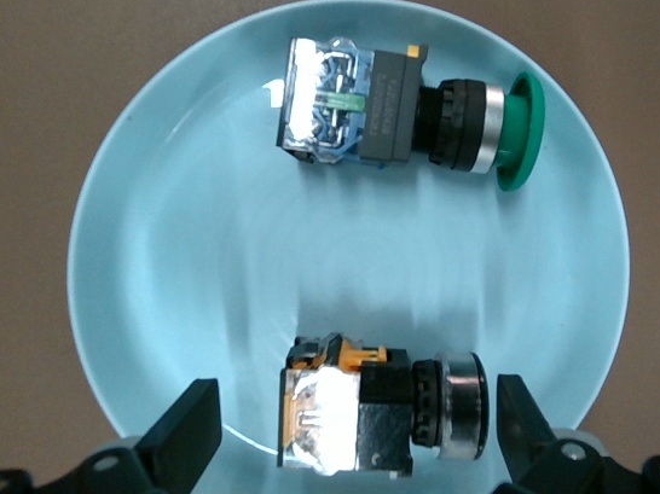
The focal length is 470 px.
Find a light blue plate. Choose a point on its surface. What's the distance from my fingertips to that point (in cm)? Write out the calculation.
Where the fingertips would meet: at (361, 386), depth: about 16.4 cm
Light blue plate: at (219, 249), depth: about 16.5 cm
Ahead = object depth - fingertip depth = 16.5 - 16.4 = 0.1 cm
Right of the fingertips: about -5.0 cm
Down from the fingertips: about -4.8 cm
Total distance = sqrt(ahead^2 + right^2 + down^2) = sqrt(0.1^2 + (-5.0)^2 + (-4.8)^2) = 6.9 cm
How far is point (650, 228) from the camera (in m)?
0.180
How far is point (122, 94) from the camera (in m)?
0.161
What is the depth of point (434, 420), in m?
0.149
